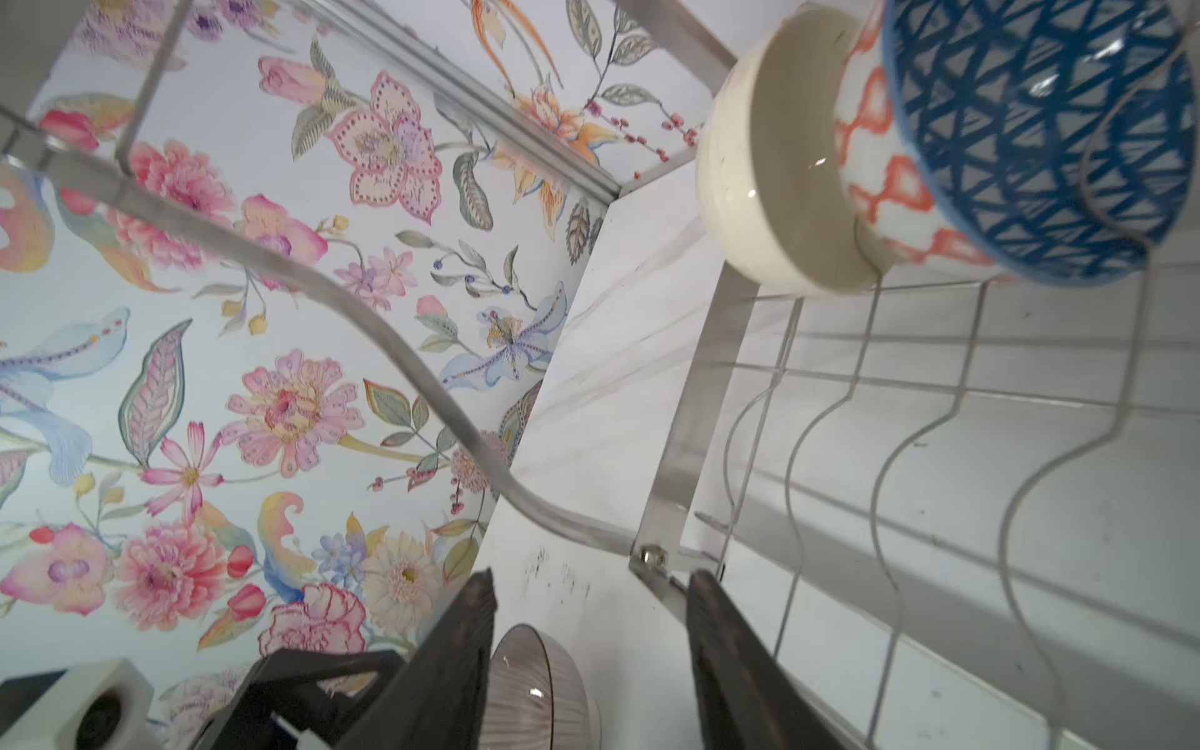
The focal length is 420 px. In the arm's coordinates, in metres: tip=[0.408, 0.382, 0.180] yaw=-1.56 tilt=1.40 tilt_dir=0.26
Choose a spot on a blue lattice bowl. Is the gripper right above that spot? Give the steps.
Blue lattice bowl: at (1006, 76)
Going straight down, the gripper lands at: (929, 682)
Error right in the image ≈ 0.148 m
Error up in the image ≈ 0.153 m
Image right, in the arm's axes = (cos(yaw), sin(yaw)) = (cos(-1.56), sin(-1.56)) = (0.011, -1.000)
Image up, in the arm's axes = (-sin(yaw), cos(yaw)) = (1.000, 0.011)
Move = error right × image right + error up × image up = 0.148 × (0.011, -1.000) + 0.153 × (1.000, 0.011) = (0.155, -0.146) m
New position = tip + move = (0.408, 0.382) + (0.155, -0.146) = (0.563, 0.236) m
Length of the move = √(0.155² + (-0.146)²) = 0.213 m
Lined up (within 0.02 m)? 0.213 ≥ 0.02, so no
